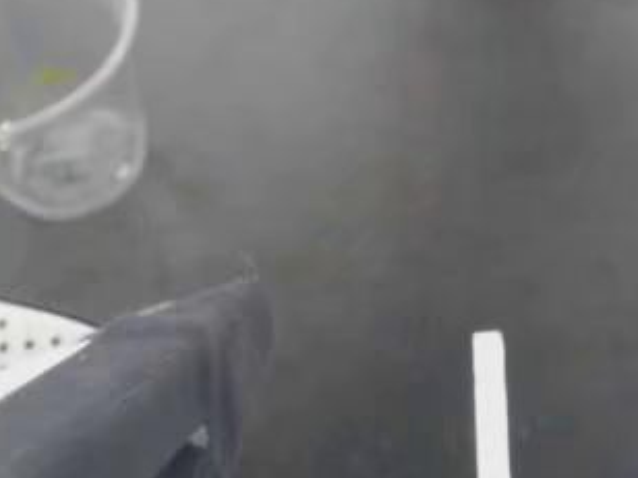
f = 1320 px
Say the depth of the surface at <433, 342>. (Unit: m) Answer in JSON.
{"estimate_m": 0.435}
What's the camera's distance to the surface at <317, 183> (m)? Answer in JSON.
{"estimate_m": 0.482}
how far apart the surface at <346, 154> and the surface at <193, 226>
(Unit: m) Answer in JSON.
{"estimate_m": 0.061}
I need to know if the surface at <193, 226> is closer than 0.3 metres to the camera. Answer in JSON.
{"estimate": false}
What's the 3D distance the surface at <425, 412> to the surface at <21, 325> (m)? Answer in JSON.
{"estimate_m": 0.135}
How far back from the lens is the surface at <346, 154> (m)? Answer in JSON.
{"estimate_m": 0.486}
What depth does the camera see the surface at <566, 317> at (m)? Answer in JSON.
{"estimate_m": 0.430}
